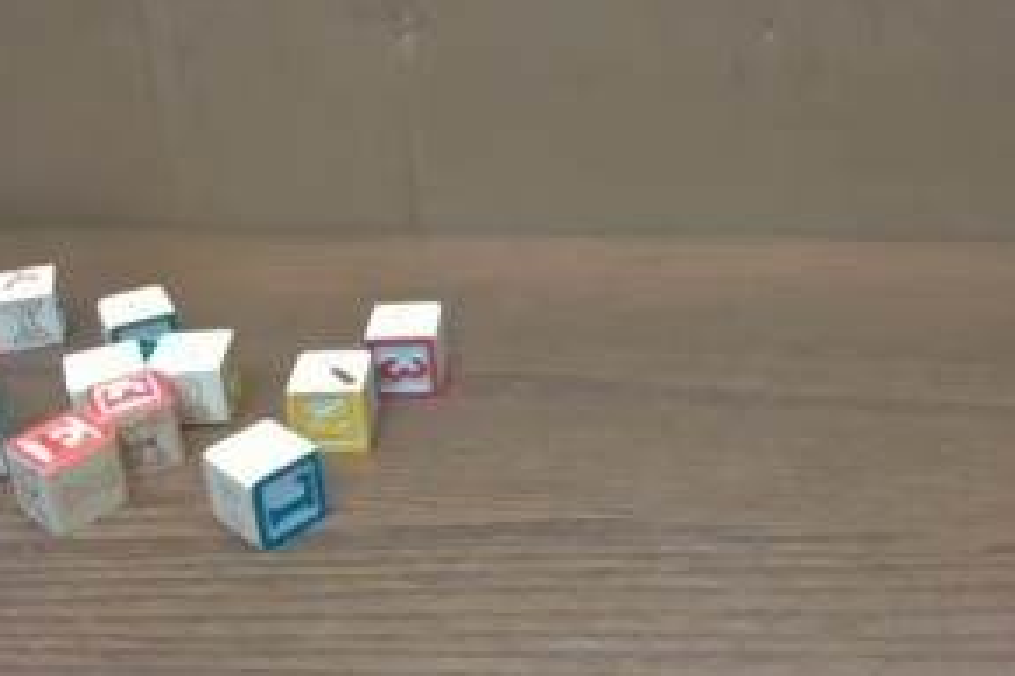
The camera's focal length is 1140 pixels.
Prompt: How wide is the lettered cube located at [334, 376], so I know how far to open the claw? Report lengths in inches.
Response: Roughly 1.3 inches

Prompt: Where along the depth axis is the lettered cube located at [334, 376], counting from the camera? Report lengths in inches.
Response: Roughly 17.7 inches

